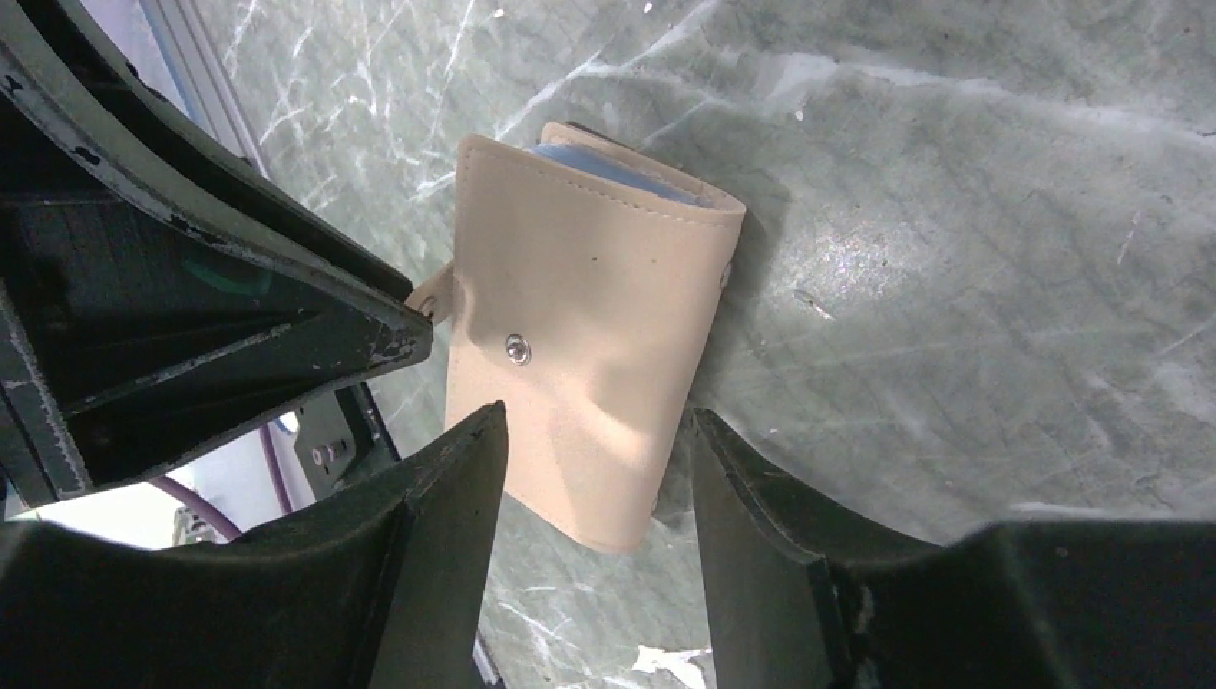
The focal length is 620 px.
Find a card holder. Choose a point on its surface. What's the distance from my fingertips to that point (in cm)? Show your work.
Where the fingertips would meet: pixel (595, 420), depth ≈ 14.9 cm
Card holder: pixel (580, 283), depth ≈ 15.3 cm
Ahead = object depth - fingertip depth = 15.3 - 14.9 = 0.4 cm
Right of the fingertips ≈ -0.4 cm
Down from the fingertips ≈ -3.3 cm
Total distance = √(ahead² + right² + down²) = √(0.4² + (-0.4)² + (-3.3)²) = 3.3 cm
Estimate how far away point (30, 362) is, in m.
0.102
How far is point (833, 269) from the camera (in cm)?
13.9
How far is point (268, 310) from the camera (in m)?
0.137
